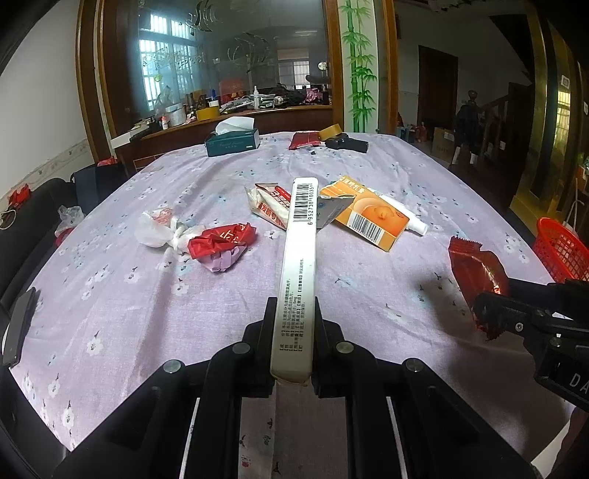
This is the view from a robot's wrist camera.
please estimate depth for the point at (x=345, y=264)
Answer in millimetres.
About 223 mm
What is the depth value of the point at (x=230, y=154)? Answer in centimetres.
About 57.8 cm
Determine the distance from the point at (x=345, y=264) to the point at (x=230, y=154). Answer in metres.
About 0.500 m
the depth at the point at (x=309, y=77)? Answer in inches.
About 33.5 in
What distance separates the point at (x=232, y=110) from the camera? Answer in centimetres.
About 86.9 cm
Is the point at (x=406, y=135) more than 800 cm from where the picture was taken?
No
